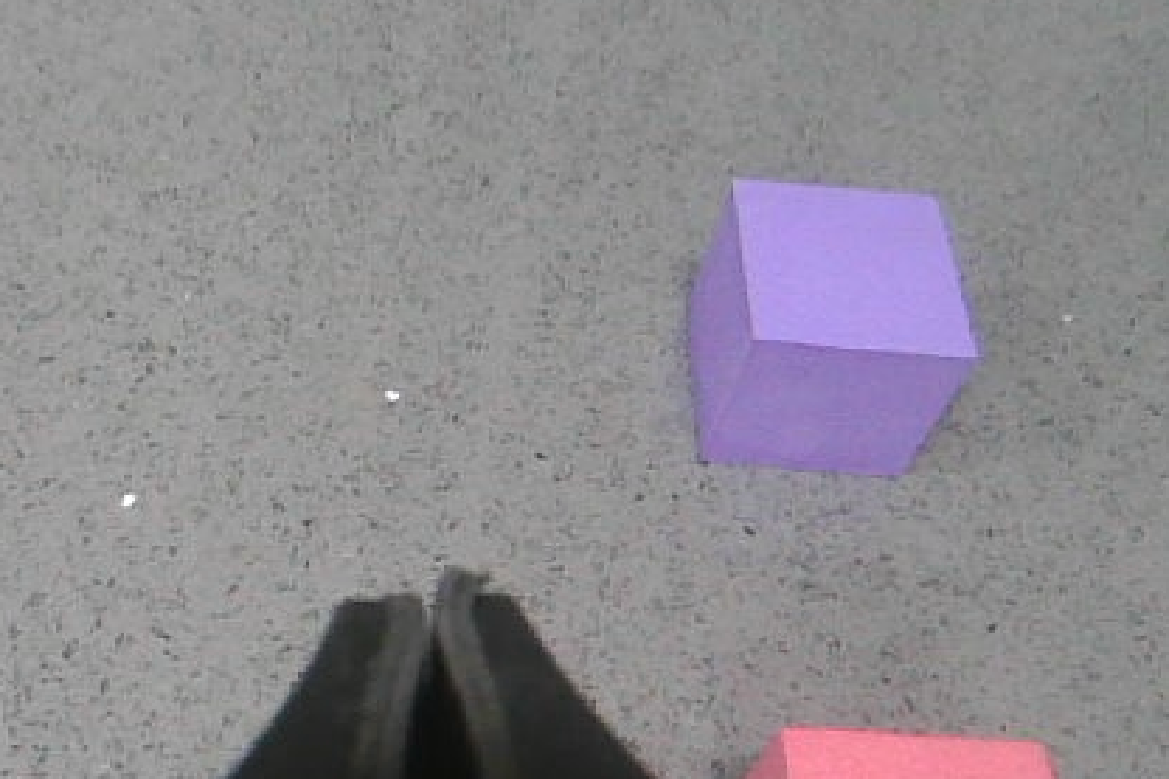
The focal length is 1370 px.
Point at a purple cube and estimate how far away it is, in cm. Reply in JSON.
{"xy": [830, 324], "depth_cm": 37.4}
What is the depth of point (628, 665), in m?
0.373
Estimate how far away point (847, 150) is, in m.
0.505
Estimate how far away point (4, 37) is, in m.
0.507
